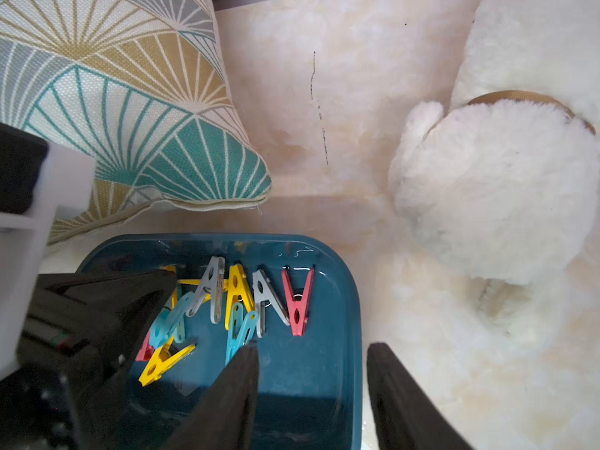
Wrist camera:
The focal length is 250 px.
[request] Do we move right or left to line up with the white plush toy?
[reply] right
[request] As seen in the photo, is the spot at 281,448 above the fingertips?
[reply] no
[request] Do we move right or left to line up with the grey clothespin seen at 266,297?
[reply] left
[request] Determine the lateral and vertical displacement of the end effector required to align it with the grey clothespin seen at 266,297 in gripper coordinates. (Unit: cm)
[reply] 4 centimeters left, 8 centimeters down
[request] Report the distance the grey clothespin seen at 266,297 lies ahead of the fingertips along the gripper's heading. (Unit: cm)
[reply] approx. 12 centimeters
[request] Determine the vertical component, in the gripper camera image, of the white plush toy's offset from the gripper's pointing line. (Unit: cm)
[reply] 9 centimeters up
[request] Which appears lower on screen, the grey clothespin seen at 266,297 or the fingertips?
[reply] the fingertips
